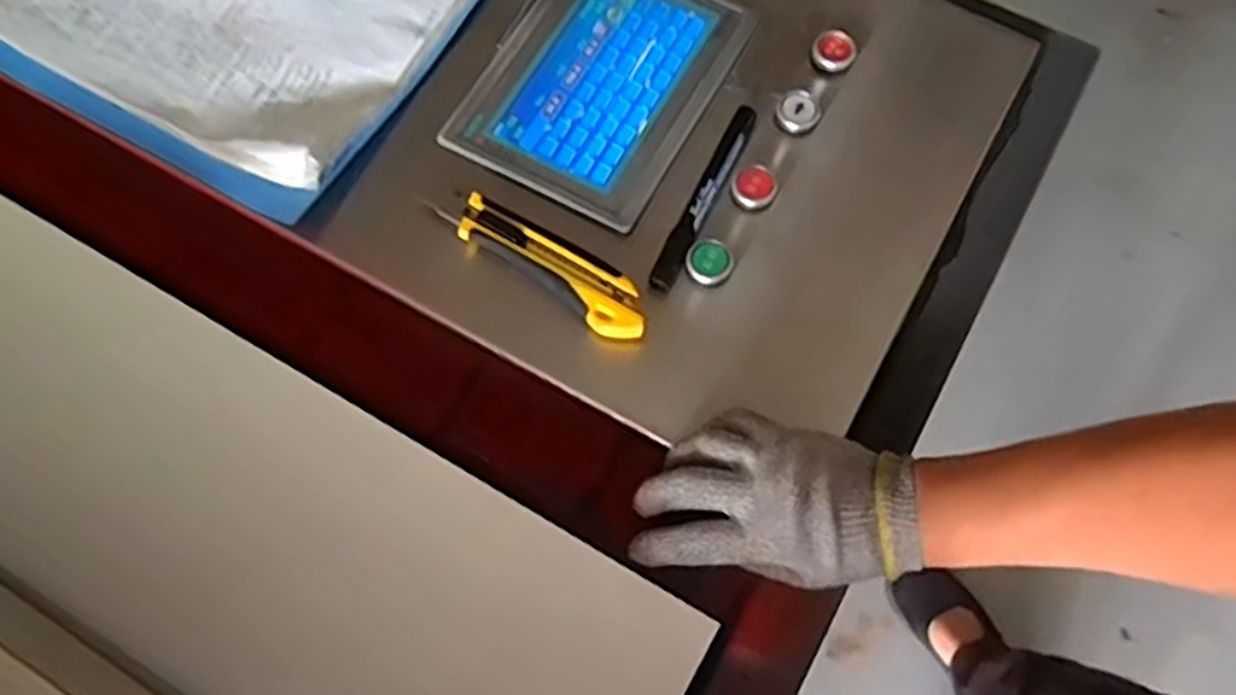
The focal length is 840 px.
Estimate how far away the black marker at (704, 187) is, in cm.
53.4
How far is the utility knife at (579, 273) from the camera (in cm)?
50.3
